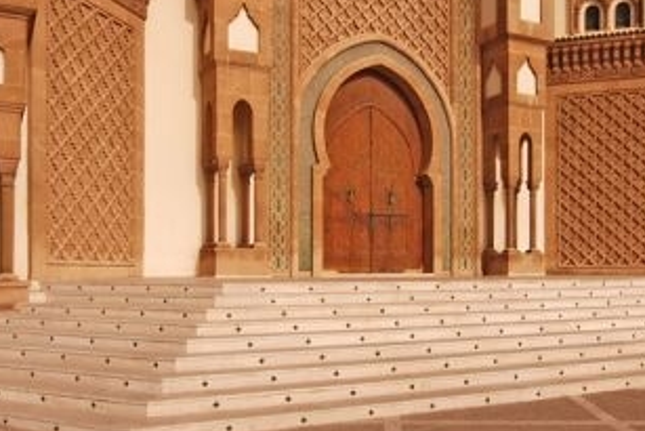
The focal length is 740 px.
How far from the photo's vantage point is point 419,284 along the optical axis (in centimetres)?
843

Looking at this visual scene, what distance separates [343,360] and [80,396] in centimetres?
213

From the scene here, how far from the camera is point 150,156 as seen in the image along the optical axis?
10560 mm

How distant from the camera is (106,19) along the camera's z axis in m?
9.98

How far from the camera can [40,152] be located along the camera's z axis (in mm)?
8957

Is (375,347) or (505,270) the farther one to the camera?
(505,270)

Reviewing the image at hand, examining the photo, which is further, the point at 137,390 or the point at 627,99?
the point at 627,99

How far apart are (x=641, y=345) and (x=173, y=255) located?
628 cm

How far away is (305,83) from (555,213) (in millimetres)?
5575

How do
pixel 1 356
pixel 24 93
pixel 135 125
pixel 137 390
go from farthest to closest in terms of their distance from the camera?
pixel 135 125
pixel 24 93
pixel 1 356
pixel 137 390

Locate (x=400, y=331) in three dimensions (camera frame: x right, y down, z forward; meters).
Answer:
(0.78, 1.12, 7.31)

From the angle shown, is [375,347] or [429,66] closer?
[375,347]

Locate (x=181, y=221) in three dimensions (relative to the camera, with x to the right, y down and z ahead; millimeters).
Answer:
(-1974, 63, 10743)

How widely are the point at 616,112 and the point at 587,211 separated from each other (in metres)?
1.97

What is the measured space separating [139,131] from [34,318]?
3.43 meters

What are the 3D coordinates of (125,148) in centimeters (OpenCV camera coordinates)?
(-264, -94, 1021)

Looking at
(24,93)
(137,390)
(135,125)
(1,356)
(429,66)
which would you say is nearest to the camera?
(137,390)

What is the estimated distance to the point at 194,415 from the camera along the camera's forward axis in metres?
5.30

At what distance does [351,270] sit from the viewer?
11961 millimetres

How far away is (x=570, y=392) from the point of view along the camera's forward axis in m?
6.68

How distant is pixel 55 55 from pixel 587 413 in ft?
24.1

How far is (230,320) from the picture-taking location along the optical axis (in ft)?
22.1

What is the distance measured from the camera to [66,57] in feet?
31.0
